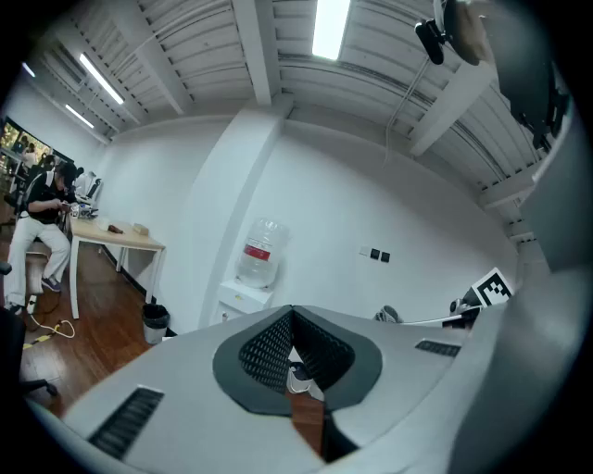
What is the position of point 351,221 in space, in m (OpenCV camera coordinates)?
(0.555, -0.131, 1.321)

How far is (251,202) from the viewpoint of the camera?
1.33 m

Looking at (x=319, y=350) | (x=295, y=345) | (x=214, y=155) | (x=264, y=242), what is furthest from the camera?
(x=214, y=155)

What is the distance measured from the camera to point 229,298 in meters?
0.74

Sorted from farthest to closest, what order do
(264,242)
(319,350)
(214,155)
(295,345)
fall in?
(214,155) > (264,242) > (295,345) > (319,350)

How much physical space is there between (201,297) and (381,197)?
1974mm

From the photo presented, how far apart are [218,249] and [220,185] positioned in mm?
553

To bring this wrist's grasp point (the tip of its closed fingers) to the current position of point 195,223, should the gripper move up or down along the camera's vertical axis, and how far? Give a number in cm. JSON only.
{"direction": "up", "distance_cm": 15.0}

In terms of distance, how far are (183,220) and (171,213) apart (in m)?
0.64

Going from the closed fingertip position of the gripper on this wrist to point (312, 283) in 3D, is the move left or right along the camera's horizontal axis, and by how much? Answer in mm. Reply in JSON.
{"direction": "right", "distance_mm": 147}

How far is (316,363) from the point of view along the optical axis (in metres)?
0.07

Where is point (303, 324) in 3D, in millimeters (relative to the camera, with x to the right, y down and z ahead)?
(5, 61, 85)

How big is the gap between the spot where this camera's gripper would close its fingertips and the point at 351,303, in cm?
130.8

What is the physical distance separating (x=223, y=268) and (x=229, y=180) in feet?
2.54

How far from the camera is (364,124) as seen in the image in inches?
58.40

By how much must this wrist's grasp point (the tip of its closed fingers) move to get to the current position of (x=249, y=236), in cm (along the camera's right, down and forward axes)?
(-30.5, -4.3, 77.2)

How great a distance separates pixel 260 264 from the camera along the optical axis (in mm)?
824

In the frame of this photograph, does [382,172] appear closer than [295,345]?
No

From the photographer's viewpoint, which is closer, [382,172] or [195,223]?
[195,223]

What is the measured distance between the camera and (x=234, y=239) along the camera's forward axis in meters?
1.23

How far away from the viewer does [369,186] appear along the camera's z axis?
1.40 metres

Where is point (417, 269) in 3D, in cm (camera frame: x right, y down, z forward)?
(132.9, 38.2, 121.5)

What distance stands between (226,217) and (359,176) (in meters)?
1.43

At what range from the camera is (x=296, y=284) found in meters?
1.20

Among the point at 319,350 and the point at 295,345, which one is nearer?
the point at 319,350

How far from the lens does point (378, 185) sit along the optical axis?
1405 millimetres

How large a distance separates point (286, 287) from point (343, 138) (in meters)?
1.87
